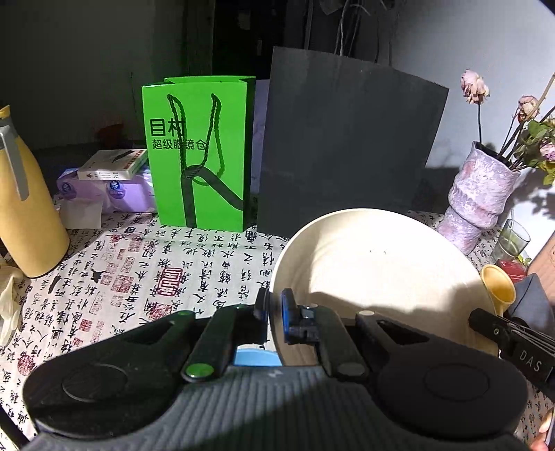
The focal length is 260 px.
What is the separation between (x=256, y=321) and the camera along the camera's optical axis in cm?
10.5

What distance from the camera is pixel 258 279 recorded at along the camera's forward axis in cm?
41.5

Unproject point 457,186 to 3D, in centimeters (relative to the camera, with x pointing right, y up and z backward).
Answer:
(38.6, 9.5, -44.8)

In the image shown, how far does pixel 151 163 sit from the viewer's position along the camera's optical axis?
40.7cm

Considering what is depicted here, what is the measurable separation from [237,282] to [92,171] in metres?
0.360

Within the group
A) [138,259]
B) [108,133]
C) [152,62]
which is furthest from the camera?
[108,133]

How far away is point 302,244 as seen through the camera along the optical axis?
0.652 ft

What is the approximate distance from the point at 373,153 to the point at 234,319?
34.6 centimetres

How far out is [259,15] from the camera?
3066 millimetres

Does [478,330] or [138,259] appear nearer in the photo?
[478,330]

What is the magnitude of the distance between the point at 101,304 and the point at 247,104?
38.5cm

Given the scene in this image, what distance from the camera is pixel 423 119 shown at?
12.04 inches

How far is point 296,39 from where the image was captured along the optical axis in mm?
3170

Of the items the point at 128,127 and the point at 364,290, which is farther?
the point at 128,127

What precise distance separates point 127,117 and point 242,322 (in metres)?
2.867

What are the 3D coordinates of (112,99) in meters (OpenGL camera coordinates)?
(-1.677, 1.355, -2.023)

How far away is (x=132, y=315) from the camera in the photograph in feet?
1.091
